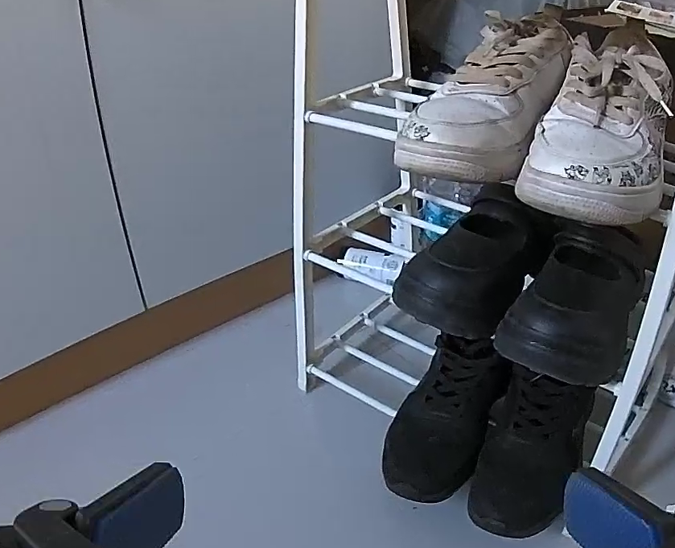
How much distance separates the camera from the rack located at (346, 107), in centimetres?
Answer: 67.8
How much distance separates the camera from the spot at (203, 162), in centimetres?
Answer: 80.8
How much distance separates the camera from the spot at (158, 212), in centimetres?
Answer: 79.5
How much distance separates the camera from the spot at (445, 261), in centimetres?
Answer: 56.4
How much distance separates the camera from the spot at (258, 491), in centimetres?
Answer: 68.1
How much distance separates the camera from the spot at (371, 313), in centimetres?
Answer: 90.0
